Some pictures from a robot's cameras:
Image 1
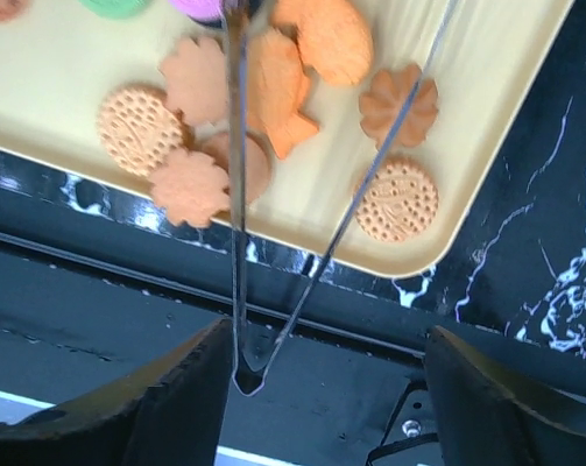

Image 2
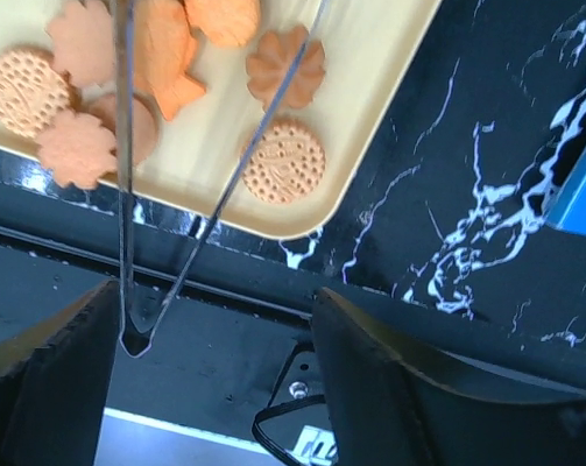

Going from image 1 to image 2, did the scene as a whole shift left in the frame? yes
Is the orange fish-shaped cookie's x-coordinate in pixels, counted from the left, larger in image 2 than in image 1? no
